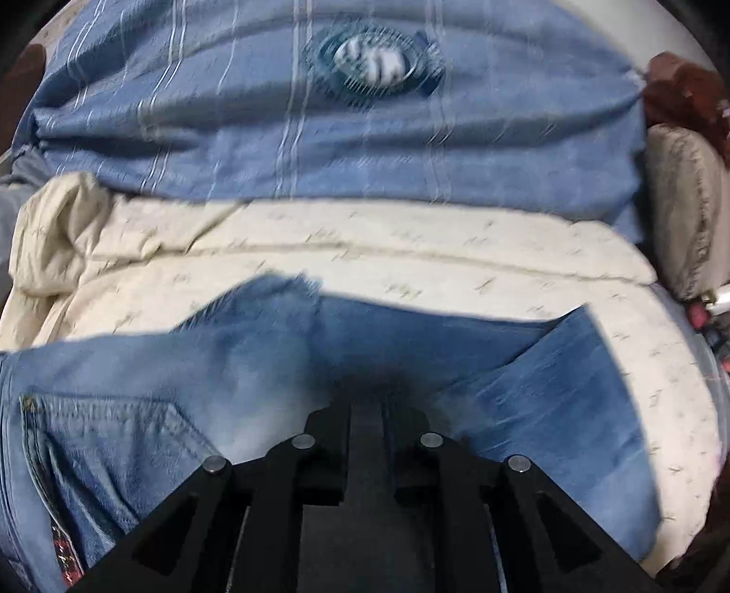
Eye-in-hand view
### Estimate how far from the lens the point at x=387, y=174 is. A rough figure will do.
28 cm

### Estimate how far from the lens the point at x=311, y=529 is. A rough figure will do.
9 cm

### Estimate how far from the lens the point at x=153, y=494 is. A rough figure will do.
7 cm

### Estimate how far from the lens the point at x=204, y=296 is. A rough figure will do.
19 cm

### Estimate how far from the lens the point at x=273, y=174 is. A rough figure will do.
26 cm

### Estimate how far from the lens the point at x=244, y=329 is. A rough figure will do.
14 cm

